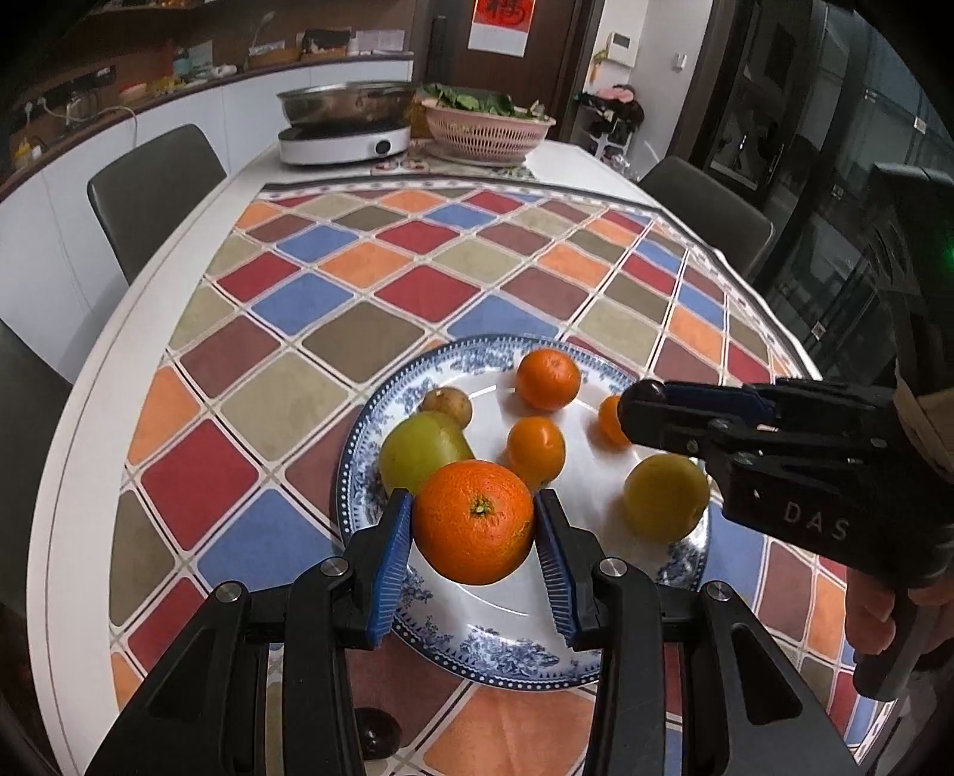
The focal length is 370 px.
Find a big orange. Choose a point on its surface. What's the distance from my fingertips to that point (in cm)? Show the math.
Where the fingertips would meet: pixel (472, 501), depth ~ 13.1 cm
Big orange: pixel (471, 518), depth ~ 9.8 cm
Ahead = object depth - fingertip depth = 9.8 - 13.1 = -3.3 cm
Right of the fingertips ~ 0.0 cm
Down from the fingertips ~ -0.4 cm
Straight-line distance = sqrt(ahead**2 + right**2 + down**2) = sqrt((-3.3)**2 + 0.0**2 + (-0.4)**2) = 3.3 cm
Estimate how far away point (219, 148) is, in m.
1.02
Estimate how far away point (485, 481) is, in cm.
10.7
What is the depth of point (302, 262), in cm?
30.5
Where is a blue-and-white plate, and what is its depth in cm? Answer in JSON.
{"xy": [492, 634], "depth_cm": 14.2}
